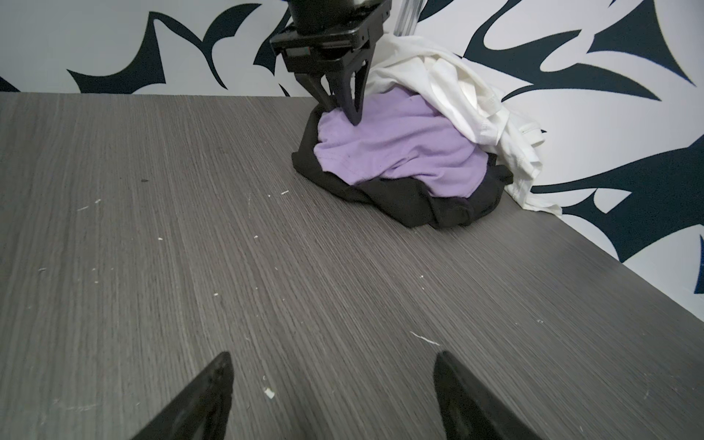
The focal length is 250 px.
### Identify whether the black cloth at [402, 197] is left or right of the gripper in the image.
right

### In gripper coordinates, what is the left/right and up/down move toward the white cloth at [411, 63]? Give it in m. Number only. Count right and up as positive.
[+0.102, +0.115]

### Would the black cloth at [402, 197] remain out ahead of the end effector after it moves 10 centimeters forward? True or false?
true

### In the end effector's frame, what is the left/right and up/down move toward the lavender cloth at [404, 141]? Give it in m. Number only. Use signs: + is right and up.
[+0.080, +0.036]

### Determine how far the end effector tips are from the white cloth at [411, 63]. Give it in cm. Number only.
35.0

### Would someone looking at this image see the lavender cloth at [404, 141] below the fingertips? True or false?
false

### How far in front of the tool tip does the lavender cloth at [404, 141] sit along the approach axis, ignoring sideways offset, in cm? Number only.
22.9

